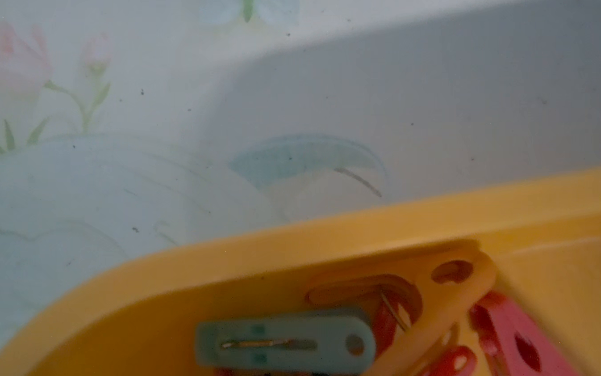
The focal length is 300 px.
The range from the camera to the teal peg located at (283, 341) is 8.3 centimeters.
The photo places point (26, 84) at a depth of 11.4 centimeters.
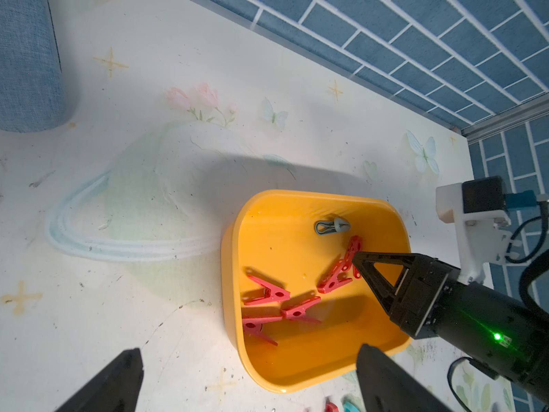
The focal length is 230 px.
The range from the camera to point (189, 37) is 27.7 centimeters.
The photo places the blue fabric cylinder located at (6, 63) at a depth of 15.2 centimeters.
